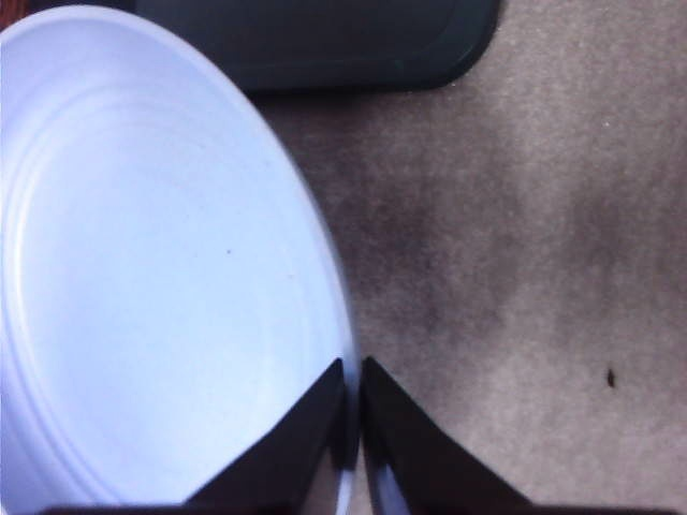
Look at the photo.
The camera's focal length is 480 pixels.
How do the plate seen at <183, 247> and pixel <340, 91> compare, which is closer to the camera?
The plate seen at <183, 247>
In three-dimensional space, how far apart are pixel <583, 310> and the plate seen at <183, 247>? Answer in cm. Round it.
13 centimeters
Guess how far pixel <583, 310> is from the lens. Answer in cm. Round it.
15 centimeters
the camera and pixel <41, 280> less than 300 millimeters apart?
Yes
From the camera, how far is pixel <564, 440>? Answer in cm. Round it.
15 centimeters
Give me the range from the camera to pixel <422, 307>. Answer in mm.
176 millimeters
